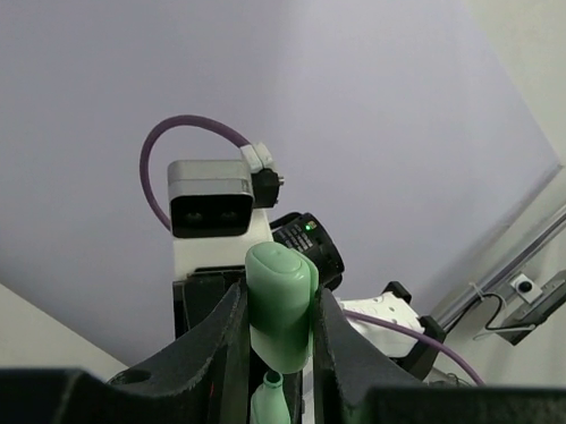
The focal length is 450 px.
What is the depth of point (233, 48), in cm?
69.3
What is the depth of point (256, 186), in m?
0.240
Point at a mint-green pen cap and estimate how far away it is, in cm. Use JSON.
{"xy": [280, 276], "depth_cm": 12.8}
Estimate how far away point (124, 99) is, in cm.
68.8
